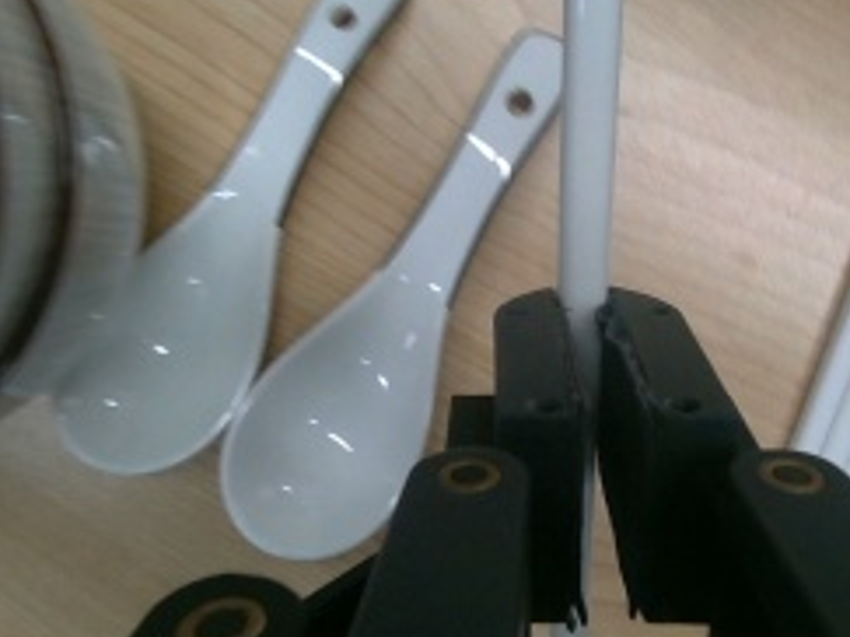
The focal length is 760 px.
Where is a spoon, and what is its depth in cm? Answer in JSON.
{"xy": [330, 425], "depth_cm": 17.8}
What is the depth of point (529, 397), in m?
0.076
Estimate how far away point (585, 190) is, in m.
0.086
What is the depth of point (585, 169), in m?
0.085
